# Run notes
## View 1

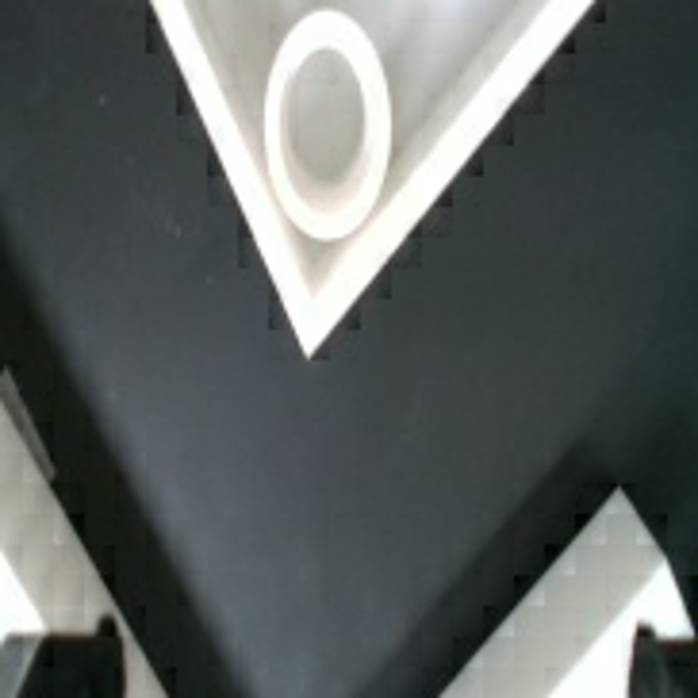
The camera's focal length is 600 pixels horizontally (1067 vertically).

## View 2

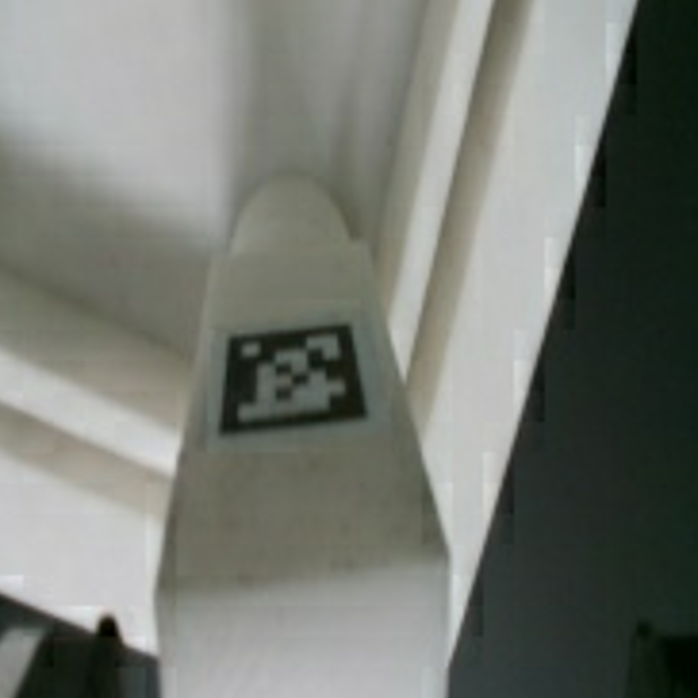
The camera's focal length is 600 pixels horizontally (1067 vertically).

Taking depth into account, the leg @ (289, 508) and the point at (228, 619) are 0.4 in apart.
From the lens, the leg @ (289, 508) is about 2.8 in away.
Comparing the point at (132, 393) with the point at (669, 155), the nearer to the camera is the point at (132, 393).
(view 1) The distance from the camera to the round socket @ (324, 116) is 7.2 in.
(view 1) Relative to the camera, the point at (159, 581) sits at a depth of 8.0 in.
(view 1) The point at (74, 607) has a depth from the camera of 7.3 in.
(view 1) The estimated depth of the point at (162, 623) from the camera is 8.1 in.
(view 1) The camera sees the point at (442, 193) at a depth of 7.4 in.
